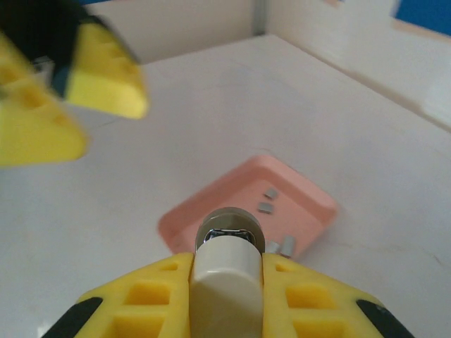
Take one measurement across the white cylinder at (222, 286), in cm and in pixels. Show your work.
Real size ≈ 1.9 cm
Edges: (189, 286), (261, 286)
Apparent size = 261 - 189 = 72 px
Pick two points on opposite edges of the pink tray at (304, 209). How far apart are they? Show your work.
Real size ≈ 17.9 cm
Edges: (182, 203), (336, 207)
Apparent size = √((336 - 182)² + (207 - 203)²) = 154 px
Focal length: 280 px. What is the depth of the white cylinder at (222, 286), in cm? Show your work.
Distance = focal length × real size / apparent size = 280 × 1.9 / 72 = 7.4 cm
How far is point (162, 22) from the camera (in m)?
0.705
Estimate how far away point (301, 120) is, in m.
0.504
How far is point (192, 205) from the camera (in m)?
0.334
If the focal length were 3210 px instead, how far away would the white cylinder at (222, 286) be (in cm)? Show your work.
Distance = focal length × real size / apparent size = 3210 × 1.9 / 72 = 84.7 cm
